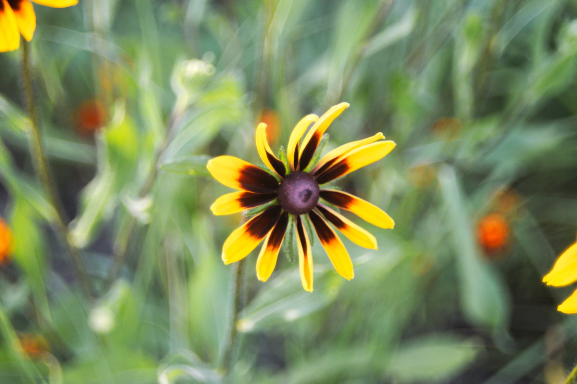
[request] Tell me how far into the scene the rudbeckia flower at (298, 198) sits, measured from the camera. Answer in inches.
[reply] Looks like 8.5 in.
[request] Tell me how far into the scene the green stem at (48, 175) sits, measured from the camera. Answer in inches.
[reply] Looks like 10.8 in.
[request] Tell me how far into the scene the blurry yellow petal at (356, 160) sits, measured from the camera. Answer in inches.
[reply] Looks like 8.4 in.
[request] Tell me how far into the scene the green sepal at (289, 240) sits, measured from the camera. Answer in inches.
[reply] Looks like 8.5 in.
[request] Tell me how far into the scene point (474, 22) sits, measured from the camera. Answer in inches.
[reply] Looks like 12.0 in.
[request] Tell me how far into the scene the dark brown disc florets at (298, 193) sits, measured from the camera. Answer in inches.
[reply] Looks like 8.5 in.
